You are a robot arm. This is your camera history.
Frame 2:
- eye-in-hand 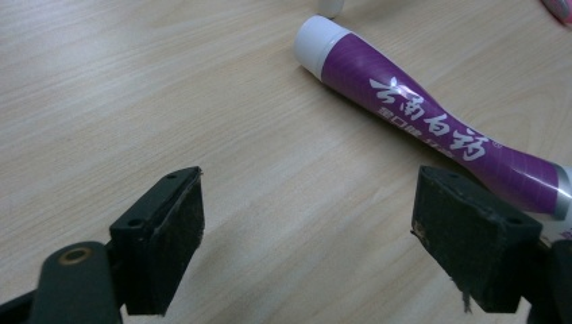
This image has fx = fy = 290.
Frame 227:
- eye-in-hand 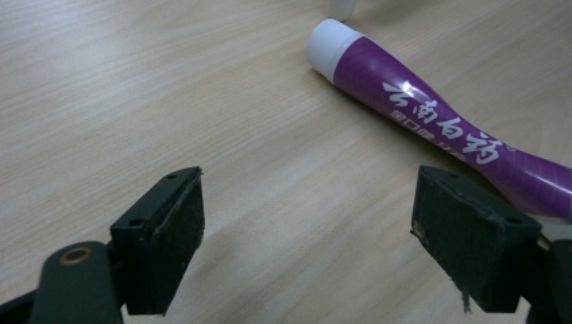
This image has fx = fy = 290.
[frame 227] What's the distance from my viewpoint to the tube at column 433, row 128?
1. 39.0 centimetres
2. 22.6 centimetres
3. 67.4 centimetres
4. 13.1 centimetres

4. 13.1 centimetres

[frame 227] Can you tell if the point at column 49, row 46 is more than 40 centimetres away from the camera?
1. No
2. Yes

1. No

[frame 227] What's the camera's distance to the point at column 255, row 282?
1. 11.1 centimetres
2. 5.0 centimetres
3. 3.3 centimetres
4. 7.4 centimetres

1. 11.1 centimetres

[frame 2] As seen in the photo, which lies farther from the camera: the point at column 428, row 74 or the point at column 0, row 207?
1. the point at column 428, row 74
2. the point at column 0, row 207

1. the point at column 428, row 74

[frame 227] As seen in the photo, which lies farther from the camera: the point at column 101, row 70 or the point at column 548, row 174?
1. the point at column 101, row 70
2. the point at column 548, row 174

1. the point at column 101, row 70

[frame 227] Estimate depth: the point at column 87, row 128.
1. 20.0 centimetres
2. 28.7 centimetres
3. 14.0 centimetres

3. 14.0 centimetres

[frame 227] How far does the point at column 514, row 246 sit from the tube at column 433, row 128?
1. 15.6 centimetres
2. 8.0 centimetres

2. 8.0 centimetres

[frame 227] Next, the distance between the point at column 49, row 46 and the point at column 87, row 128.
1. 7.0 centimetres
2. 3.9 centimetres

1. 7.0 centimetres

